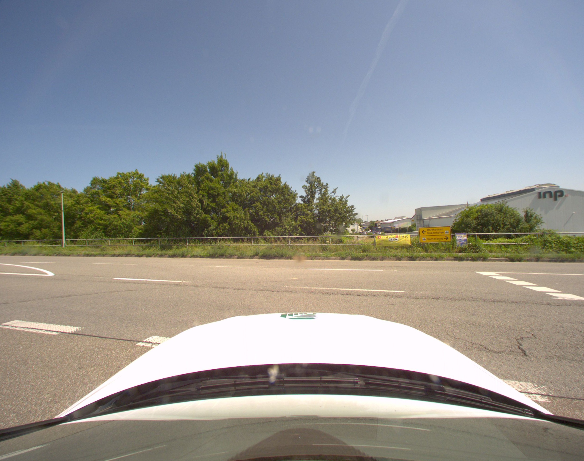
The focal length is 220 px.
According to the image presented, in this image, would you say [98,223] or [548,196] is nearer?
[98,223]

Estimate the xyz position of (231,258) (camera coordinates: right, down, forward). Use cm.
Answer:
(-384, 176, 1423)

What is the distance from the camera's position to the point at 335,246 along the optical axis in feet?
51.3

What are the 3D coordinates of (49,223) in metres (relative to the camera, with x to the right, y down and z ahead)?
(-30.05, -0.86, 27.92)

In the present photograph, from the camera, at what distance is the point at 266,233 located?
1916 centimetres

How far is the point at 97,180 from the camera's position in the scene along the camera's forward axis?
2757 centimetres

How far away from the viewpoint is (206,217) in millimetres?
19128

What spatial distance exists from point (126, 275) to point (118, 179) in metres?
21.5

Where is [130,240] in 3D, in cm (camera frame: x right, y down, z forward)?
(-1579, 97, 2196)

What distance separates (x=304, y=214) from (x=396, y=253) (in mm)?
8068

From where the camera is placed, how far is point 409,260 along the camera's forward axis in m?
11.4

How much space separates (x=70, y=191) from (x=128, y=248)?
20.5 metres

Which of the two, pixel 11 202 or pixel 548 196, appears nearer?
pixel 11 202

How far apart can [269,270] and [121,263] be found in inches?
357

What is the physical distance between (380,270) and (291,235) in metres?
10.2

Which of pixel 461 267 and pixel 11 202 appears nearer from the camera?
pixel 461 267

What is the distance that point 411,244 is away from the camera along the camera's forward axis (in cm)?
1422

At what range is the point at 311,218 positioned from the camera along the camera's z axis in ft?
59.8

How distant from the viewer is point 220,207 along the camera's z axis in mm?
21103

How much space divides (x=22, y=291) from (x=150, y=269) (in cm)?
368

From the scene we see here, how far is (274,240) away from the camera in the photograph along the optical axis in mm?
18568

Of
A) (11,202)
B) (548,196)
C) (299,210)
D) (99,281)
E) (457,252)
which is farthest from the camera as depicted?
(548,196)

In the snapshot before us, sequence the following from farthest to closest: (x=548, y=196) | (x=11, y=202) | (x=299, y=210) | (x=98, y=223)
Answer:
1. (x=548, y=196)
2. (x=11, y=202)
3. (x=98, y=223)
4. (x=299, y=210)
